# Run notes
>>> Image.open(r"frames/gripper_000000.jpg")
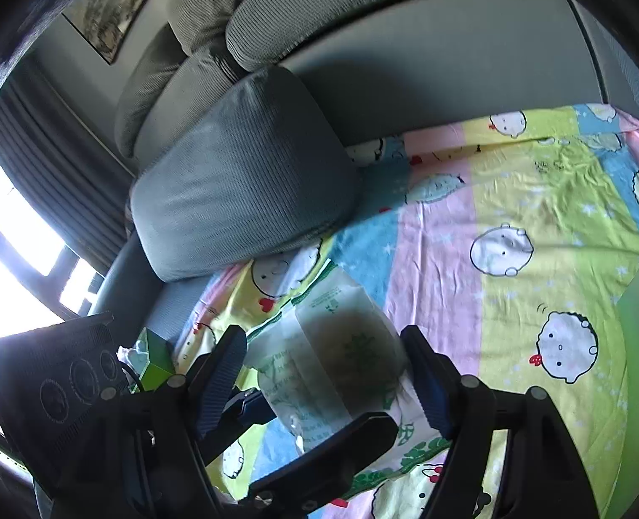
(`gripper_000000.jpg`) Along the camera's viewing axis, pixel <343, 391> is 9.4 cm out.
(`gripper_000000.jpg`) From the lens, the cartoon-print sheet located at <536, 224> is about 22.7 cm away.
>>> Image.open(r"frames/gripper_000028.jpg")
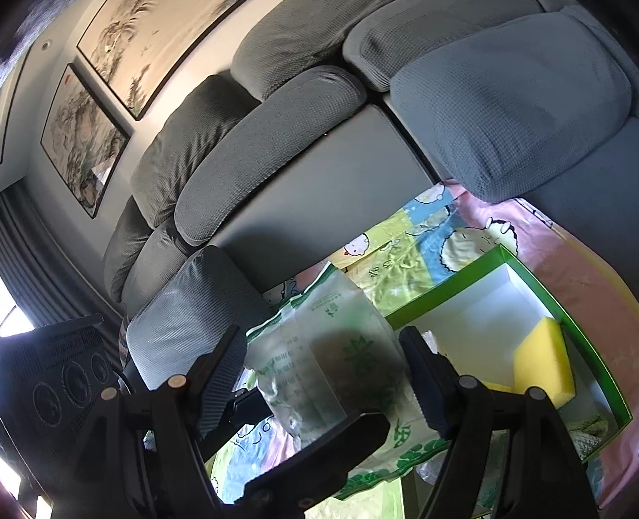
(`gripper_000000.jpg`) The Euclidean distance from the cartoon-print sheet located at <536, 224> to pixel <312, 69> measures 48.4 cm.
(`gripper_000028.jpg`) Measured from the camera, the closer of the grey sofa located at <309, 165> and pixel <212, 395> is pixel <212, 395>.
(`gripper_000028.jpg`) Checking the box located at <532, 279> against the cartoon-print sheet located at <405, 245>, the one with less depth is the box.
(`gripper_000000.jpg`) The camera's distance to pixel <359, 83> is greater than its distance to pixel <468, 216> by 10.8 cm.
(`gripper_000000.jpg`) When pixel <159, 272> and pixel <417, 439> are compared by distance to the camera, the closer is pixel <417, 439>.
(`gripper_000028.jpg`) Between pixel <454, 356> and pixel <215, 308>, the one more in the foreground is pixel <454, 356>.
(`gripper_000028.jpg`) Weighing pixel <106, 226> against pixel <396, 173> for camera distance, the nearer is pixel <396, 173>.
